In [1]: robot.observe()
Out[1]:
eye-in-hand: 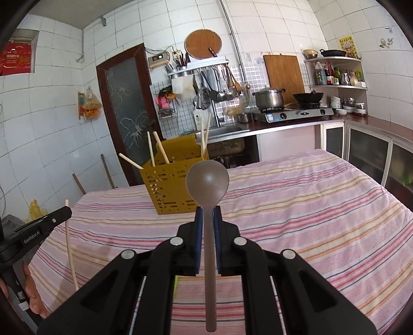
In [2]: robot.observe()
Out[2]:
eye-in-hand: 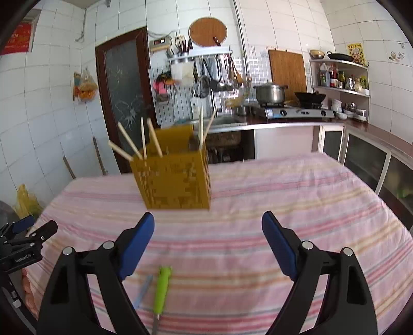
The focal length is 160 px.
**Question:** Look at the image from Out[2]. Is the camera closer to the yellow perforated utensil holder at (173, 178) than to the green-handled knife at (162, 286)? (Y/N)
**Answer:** N

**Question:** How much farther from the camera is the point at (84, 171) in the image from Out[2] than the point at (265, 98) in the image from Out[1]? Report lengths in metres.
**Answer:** 0.24 m

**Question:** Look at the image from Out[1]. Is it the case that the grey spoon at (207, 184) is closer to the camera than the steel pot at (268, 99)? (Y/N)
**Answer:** Y

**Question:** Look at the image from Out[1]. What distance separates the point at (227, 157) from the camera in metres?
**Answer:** 1.25 m

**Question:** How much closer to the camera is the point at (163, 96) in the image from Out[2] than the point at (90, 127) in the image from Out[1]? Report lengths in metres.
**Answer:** 0.24 m

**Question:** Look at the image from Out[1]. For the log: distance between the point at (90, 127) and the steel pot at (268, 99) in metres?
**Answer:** 1.93 m

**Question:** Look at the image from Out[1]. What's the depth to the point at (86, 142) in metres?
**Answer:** 1.41 m

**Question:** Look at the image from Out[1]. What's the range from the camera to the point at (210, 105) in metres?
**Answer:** 1.41 m

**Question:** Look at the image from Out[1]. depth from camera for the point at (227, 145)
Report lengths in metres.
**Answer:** 1.14 m

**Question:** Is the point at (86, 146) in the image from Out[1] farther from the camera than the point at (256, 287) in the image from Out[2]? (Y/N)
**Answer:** Y

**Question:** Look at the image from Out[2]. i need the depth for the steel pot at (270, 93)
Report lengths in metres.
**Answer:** 1.04 m

